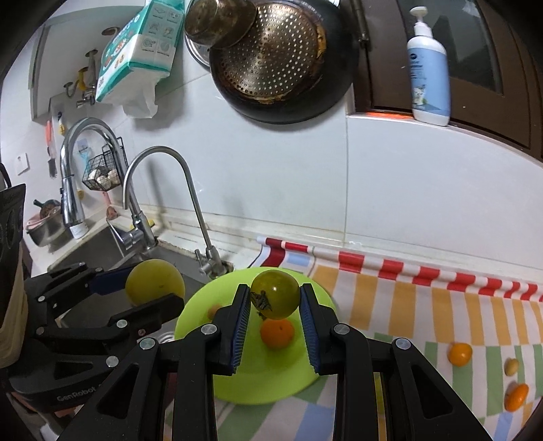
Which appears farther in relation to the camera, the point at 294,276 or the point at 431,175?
the point at 294,276

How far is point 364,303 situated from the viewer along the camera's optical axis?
0.276m

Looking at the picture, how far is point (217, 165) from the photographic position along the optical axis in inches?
14.99

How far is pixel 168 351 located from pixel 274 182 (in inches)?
12.30

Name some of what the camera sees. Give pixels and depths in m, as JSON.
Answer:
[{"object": "curved tap", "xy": [195, 203], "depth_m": 0.318}, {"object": "green plate", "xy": [305, 380], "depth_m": 0.179}, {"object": "orange", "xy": [277, 333], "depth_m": 0.218}, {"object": "striped cloth", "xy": [424, 315], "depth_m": 0.230}]

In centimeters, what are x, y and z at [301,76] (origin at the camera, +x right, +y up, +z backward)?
(3.2, 18.8, -19.6)

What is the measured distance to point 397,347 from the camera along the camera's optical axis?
0.061 m

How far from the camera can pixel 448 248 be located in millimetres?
249

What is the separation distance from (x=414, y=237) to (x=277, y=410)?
30.3 cm

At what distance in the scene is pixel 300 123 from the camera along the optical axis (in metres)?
0.271

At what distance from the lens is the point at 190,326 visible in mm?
254

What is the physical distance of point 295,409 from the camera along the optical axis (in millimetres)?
163

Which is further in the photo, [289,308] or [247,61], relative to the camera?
[247,61]

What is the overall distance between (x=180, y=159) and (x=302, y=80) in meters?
0.199

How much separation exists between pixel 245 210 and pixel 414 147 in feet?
1.044

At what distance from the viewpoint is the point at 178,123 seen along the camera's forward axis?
0.368m

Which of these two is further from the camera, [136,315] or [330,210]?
[330,210]

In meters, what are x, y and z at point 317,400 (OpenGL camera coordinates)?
(0.046, -0.180, -0.169)
